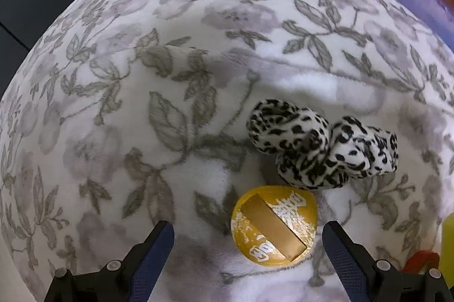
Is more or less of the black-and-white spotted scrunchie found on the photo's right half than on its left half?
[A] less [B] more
[B]
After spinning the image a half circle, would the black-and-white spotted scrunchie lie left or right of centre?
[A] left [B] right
[A]
